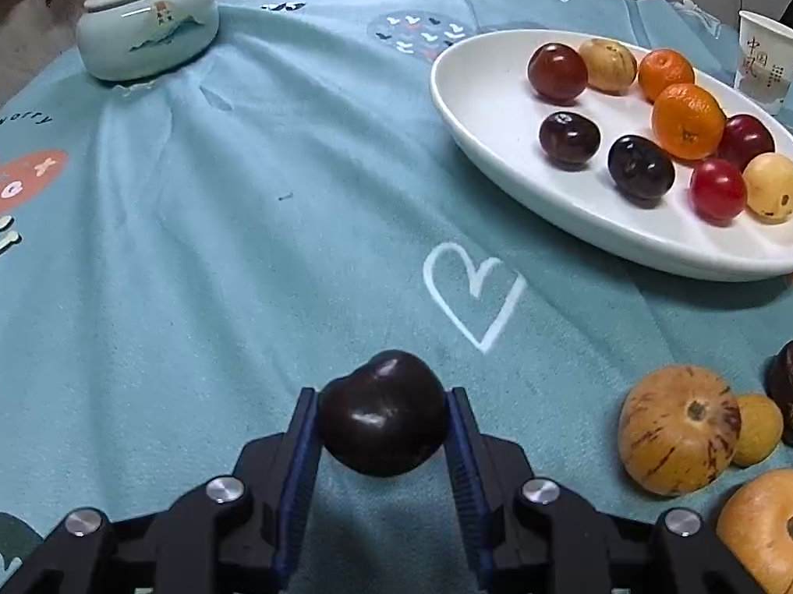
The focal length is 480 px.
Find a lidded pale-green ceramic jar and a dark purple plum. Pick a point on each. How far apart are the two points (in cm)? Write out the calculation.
Lidded pale-green ceramic jar: pixel (147, 22), depth ≈ 31.8 cm
Dark purple plum: pixel (384, 413), depth ≈ 10.4 cm
Difference across the image ≈ 30.6 cm
Depth difference = 31.8 − 10.4 = 21.4 cm
Straight-line distance = √(difference across the image² + depth difference²) = √(30.6² + 21.4²) = 37.3 cm
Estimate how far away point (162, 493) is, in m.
0.128
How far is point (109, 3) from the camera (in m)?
0.308
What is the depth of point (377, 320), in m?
0.176
